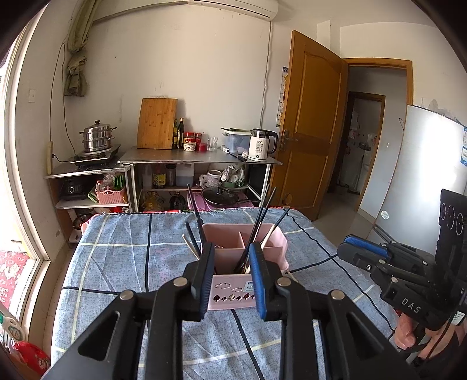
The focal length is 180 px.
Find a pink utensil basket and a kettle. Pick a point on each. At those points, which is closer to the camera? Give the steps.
Pink utensil basket: pixel (231, 290), depth ≈ 28.3 cm
Kettle: pixel (258, 152), depth ≈ 128.3 cm
Compare the depths: 28.3 < 128.3
Answer: pink utensil basket
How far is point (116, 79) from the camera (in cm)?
102.5
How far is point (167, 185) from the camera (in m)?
1.502
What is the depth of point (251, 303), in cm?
31.4
